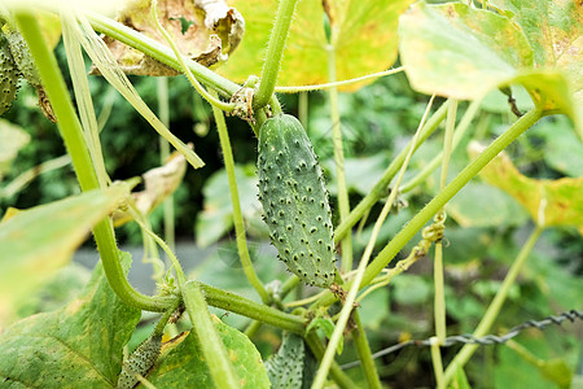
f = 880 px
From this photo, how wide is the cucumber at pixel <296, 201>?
1.3 inches
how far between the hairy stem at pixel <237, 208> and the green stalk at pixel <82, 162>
6.1 inches
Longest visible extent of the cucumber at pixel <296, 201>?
3.4 inches
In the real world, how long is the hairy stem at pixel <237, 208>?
5.0 inches
